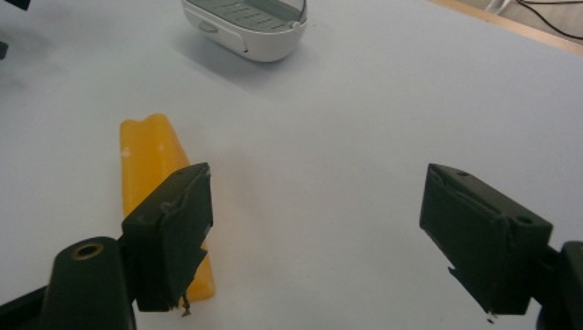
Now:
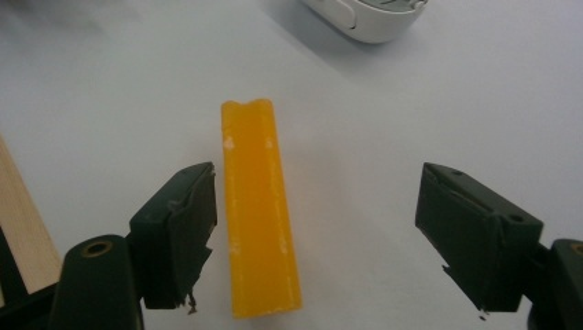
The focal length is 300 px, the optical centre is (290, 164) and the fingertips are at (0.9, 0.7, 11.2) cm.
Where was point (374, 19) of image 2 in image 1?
[261, 41]
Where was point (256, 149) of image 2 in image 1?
[150, 153]
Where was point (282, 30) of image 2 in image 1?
[192, 62]
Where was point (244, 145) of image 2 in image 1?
[139, 151]
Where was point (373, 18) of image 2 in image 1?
[260, 40]
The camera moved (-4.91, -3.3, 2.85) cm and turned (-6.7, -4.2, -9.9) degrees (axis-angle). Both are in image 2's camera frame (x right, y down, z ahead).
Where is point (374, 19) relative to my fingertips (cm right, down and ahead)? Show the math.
Match in image 1: (261, 41)
Lens distortion: small
Corrected for the turn = (261, 41) rotated by (6.7, 4.2, 9.9) degrees = (308, -3)
Shift in x = 308 − 374 = -66 px
Pixels from centre = 308 − 290 = 18 px
Depth = (focal length × move right − pixels from centre × move ahead) ÷ shift = (300 × (-4.91) − 18 × 2.85) ÷ (-66) = (-1473 − 51.3) ÷ (-66) = -1524.3 ÷ (-66) = 23.1 cm
Right of the camera = (x − centre x) × depth ÷ focal length = (374 − 290) × 23.1 ÷ 300 = 6.5 cm
Down from the camera = (y − centre y) × depth ÷ focal length = (19 − 164) × 23.1 ÷ 300 = -11.2 cm
Offset = (right, down, depth) − fingertips = (6.5, -11.2, 23.1) − (0.9, 0.7, 11.2) = (5.6, -11.9, 11.9) cm
Between the fingers? no
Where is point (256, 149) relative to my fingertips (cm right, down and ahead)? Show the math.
Match in image 1: (150, 153)
Lens distortion: small
Corrected for the turn = (150, 153) rotated by (6.7, 4.2, 9.9) degrees = (181, 97)
Shift in x = 181 − 256 = -75 px
Pixels from centre = 181 − 290 = -109 px
Depth = (focal length × move right − pixels from centre × move ahead) ÷ shift = (300 × (-4.91) − (-109) × 2.85) ÷ (-75) = (-1473 − (-310.65)) ÷ (-75) = -1162.35 ÷ (-75) = 15.5 cm
Right of the camera = (x − centre x) × depth ÷ focal length = (256 − 290) × 15.5 ÷ 300 = -1.8 cm
Down from the camera = (y − centre y) × depth ÷ focal length = (149 − 164) × 15.5 ÷ 300 = -0.8 cm
Offset = (right, down, depth) − fingertips = (-1.8, -0.8, 15.5) − (0.9, 0.7, 11.2) = (-2.7, -1.5, 4.3) cm
Between the fingers? no
